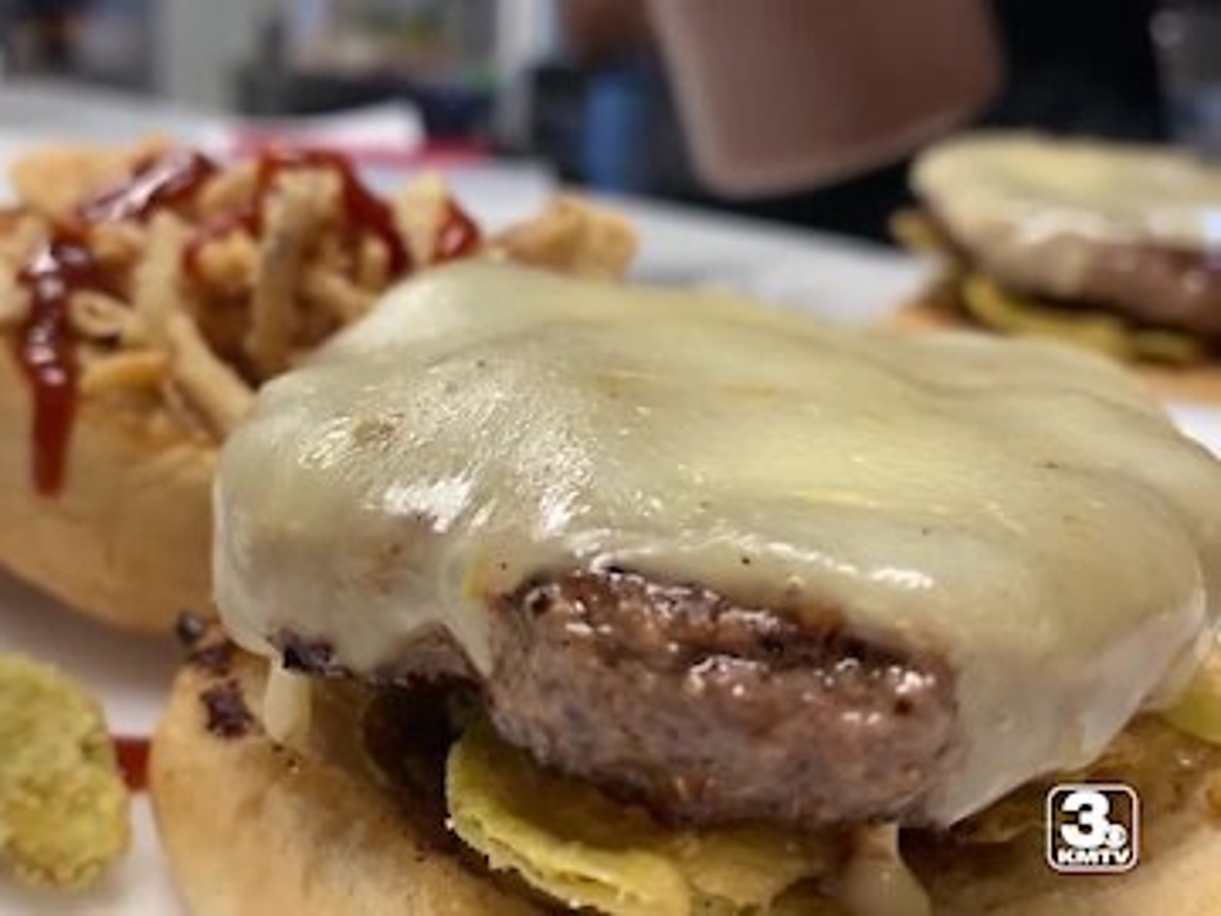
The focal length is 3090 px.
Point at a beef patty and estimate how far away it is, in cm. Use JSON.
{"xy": [700, 700], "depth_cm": 33.2}
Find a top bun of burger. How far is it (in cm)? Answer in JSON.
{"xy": [157, 344], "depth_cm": 46.1}
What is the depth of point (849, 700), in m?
0.33
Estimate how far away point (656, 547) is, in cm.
33.9
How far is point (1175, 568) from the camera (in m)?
0.35
